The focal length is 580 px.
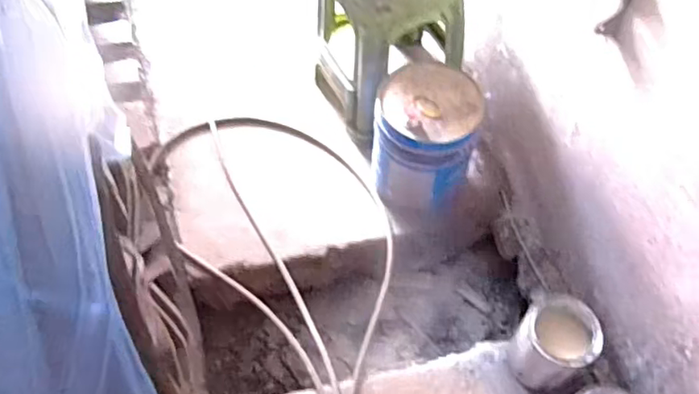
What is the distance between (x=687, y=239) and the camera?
3.345 ft

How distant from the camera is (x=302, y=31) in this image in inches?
80.83

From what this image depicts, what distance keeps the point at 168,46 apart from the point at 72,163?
4.853ft

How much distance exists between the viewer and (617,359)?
4.293 feet

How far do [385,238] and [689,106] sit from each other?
0.86 m

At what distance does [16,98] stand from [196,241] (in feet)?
3.29

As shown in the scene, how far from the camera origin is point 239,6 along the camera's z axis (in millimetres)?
2151

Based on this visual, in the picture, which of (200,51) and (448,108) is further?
(200,51)

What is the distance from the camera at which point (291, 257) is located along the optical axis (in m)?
1.53

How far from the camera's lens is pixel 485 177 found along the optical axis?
1660 millimetres

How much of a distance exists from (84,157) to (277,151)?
1082 millimetres

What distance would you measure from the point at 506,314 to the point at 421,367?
0.42 metres

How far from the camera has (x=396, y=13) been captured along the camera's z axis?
1440mm

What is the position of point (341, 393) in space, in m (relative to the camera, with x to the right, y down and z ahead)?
(-0.019, 0.454, 1.318)

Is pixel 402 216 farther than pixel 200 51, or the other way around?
pixel 200 51

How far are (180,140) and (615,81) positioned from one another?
120.1cm

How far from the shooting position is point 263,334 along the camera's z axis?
1.61 metres

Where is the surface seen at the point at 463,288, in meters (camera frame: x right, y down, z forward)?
(0.351, 0.280, 1.748)

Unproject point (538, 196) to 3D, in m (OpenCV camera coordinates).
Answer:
(0.509, -0.002, 1.531)

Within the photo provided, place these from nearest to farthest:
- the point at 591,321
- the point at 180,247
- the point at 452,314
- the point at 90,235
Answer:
the point at 90,235 < the point at 591,321 < the point at 180,247 < the point at 452,314

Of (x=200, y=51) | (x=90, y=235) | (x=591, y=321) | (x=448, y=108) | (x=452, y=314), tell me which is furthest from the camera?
(x=200, y=51)

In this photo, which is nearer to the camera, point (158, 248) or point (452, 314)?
point (158, 248)

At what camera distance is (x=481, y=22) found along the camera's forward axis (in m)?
1.61
